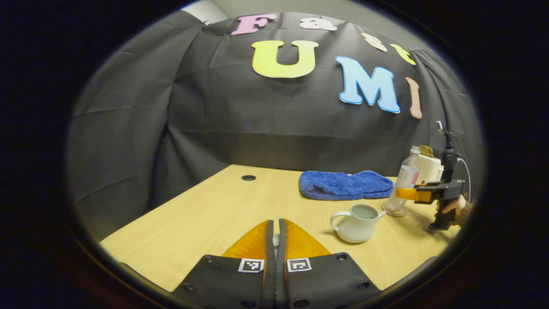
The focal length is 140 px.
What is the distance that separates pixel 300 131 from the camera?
24.07 inches

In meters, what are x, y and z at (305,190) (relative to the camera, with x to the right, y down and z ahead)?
(0.094, 0.123, 0.400)

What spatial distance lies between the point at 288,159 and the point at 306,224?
413 mm

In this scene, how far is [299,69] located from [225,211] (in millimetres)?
693

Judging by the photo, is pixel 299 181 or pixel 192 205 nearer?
pixel 192 205

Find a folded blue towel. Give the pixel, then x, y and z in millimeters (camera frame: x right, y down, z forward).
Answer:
[344, 184], at (235, 114, 416)

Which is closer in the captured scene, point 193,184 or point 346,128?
point 346,128

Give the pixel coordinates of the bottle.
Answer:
(403,185)

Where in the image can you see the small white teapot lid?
[276,240]

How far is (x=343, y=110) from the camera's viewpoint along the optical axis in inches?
22.39

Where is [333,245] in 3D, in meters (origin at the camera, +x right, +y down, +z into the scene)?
(0.112, 0.193, 0.192)

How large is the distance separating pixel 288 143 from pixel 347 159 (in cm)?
30.6

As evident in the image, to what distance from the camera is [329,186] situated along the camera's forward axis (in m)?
0.421

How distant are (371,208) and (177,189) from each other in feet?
3.118

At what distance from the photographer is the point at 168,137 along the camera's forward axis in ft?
2.097

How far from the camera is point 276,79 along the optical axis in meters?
0.568

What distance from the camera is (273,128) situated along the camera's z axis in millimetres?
619

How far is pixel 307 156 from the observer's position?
636 mm

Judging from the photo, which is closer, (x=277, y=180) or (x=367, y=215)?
(x=367, y=215)

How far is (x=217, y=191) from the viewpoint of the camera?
1.282 feet
